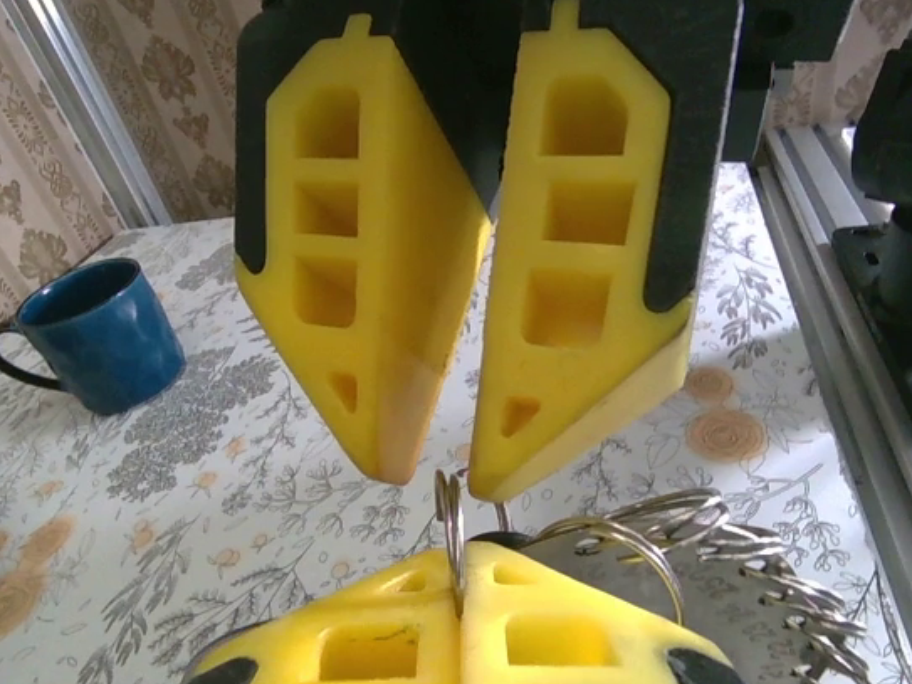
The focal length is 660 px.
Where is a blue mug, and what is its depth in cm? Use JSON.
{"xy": [98, 323], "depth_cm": 43.5}
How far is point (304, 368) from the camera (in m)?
0.096
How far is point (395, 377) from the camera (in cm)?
9.7
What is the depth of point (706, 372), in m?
0.380
